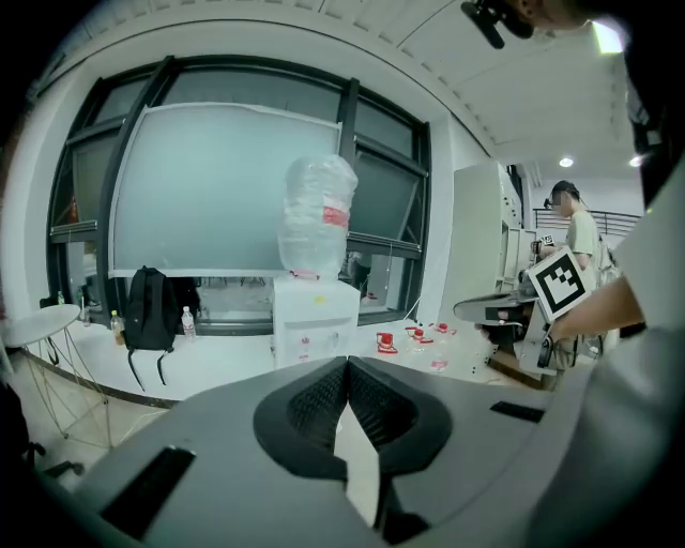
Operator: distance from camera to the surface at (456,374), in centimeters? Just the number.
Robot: 106.9
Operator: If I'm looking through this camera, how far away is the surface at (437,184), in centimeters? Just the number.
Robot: 131.2
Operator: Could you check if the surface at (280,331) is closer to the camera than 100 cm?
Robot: yes
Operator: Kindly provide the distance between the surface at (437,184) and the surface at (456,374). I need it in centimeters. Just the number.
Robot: 171.9
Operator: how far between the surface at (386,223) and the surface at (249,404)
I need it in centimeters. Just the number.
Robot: 152.0
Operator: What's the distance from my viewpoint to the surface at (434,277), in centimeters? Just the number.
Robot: 137.0
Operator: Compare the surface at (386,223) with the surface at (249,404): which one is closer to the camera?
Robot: surface at (249,404)
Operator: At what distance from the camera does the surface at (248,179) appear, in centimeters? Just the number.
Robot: 86.6
